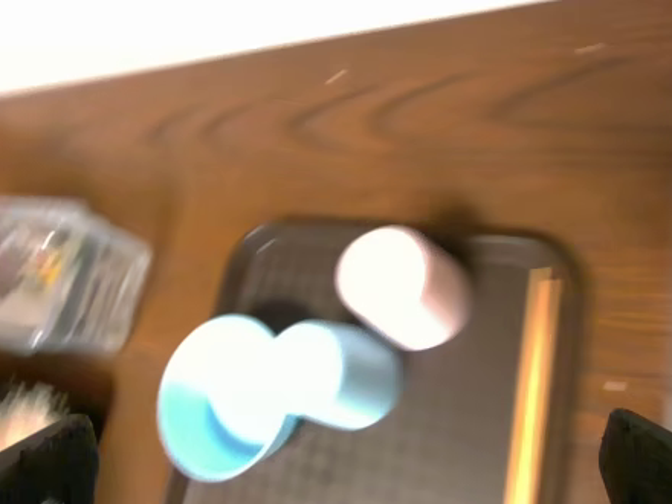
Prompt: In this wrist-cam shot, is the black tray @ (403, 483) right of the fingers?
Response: Yes

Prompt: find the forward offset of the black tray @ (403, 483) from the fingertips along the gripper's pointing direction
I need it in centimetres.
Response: 18.3 cm ahead.

